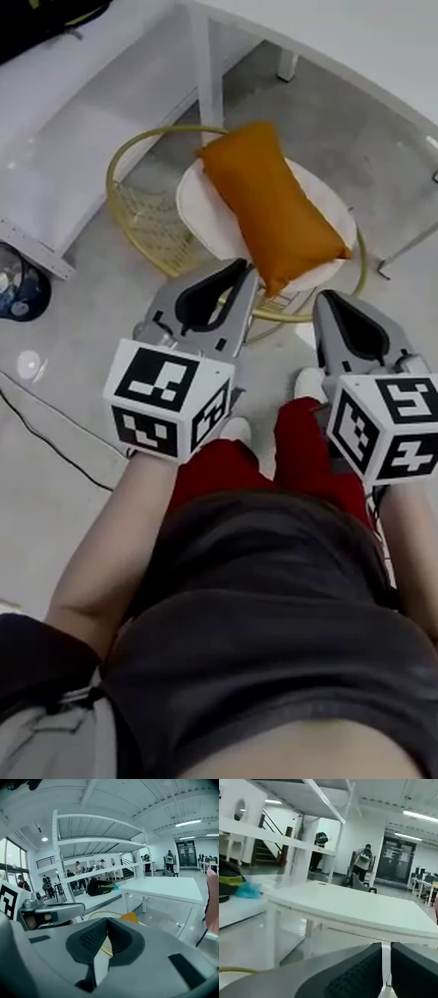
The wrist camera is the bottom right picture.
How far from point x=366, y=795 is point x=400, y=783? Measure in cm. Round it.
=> 144 cm
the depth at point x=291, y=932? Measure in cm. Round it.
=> 164 cm
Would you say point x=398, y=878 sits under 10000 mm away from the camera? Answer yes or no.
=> yes
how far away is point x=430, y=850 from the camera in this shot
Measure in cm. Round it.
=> 428 cm
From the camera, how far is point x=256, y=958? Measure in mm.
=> 1139 mm
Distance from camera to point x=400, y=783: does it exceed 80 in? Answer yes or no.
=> yes
